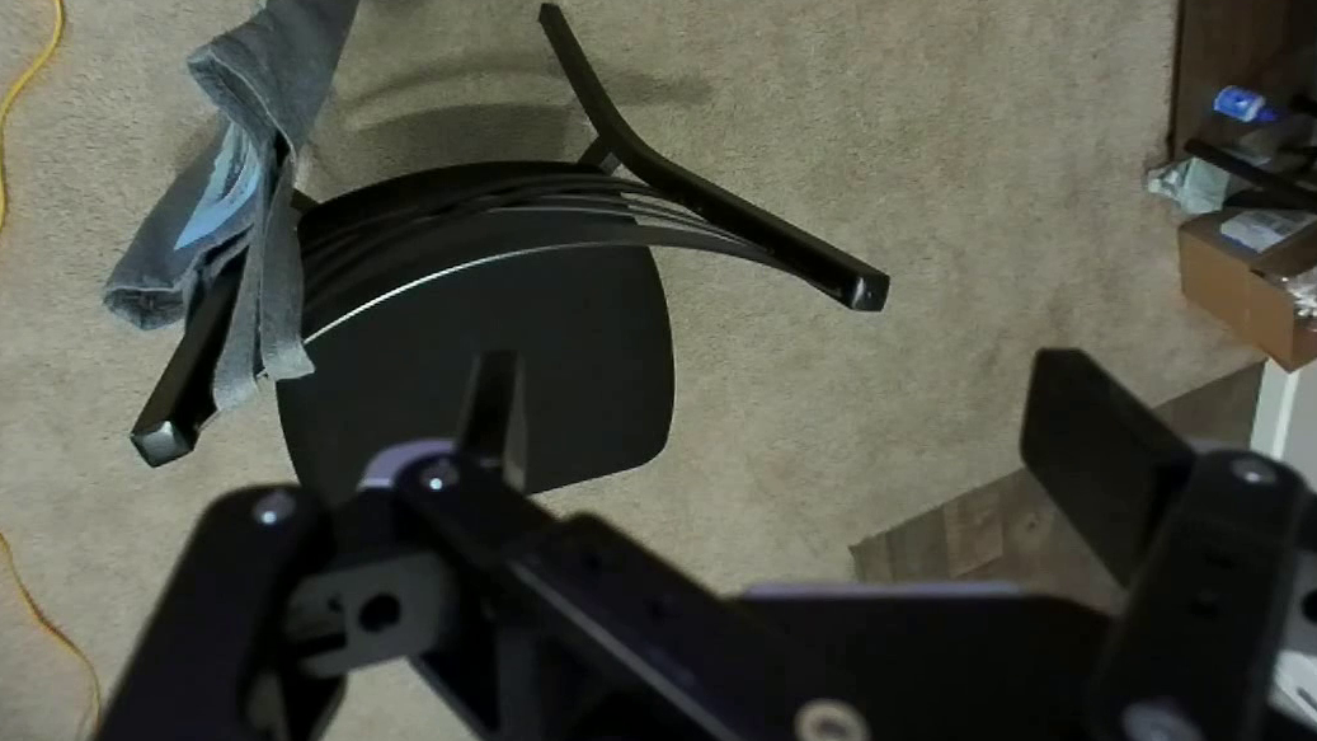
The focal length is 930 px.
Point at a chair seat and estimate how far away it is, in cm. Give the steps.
Position in the image: (565, 306)
Opposite edges: (281, 418), (672, 347)
Apparent size = √((672 - 281)² + (418 - 347)²) = 397 px
True size ≈ 44.9 cm
Distance from the camera = focal length · true size / apparent size = 930 · 44.9 / 397 = 105.2 cm
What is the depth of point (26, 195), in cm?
126.5
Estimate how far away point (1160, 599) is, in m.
0.086
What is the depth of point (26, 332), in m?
1.361
